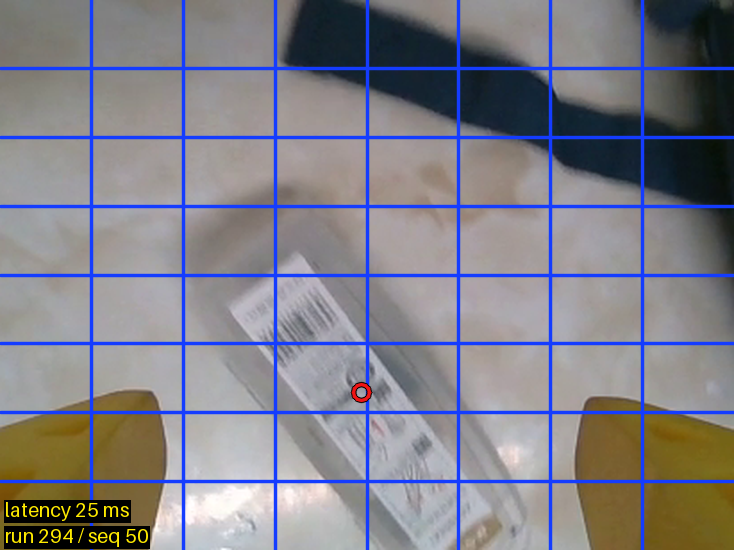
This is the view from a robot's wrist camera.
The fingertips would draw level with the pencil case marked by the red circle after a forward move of 0.081 m.
